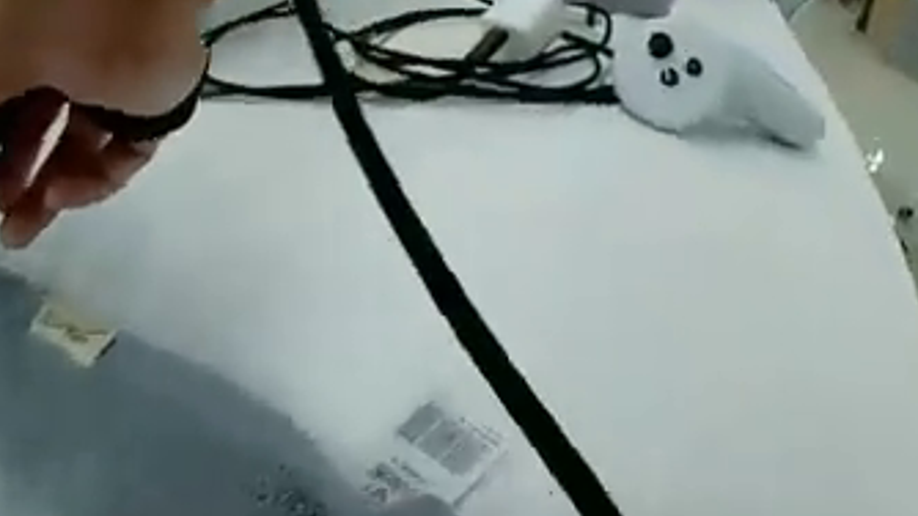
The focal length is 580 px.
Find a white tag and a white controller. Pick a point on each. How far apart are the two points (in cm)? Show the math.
White tag: at (438, 454), depth ≈ 15.3 cm
White controller: at (683, 75), depth ≈ 28.8 cm
Offset in the image plane ≈ 21.0 cm
Depth offset = 28.8 - 15.3 = 13.5 cm
Distance = √(offset in the image plane² + depth offset²) = √(21.0² + 13.5²) = 25.0 cm
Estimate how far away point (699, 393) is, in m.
0.18
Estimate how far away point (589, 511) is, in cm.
14.1
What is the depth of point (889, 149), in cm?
245.1
